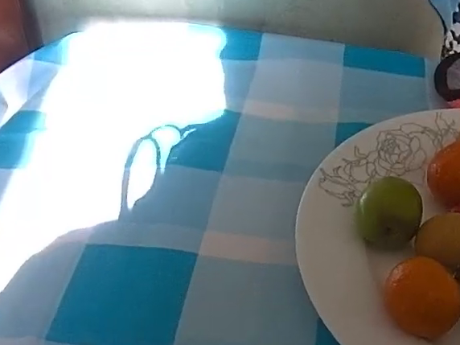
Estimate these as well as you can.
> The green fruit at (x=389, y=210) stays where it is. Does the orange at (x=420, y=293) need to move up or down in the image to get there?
up
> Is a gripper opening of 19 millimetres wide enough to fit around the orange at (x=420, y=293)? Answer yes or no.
no
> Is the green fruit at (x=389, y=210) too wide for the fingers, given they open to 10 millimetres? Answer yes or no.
yes
